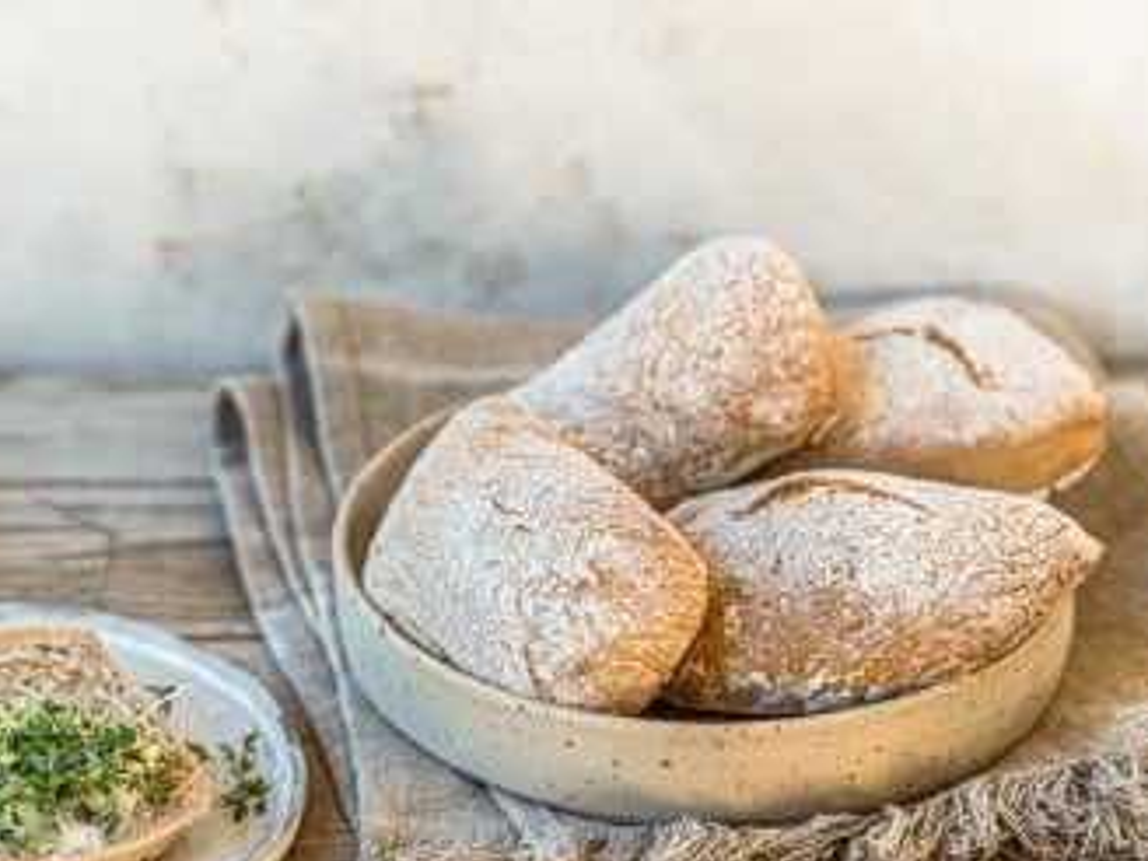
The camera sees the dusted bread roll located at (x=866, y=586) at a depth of 1073 millimetres.
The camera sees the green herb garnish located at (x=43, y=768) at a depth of 1054 millimetres.
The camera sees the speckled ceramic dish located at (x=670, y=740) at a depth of 1054 millimetres.
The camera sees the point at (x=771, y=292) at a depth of 1144 millimetres.
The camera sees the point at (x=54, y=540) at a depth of 1262 millimetres.
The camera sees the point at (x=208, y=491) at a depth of 1293 millimetres.
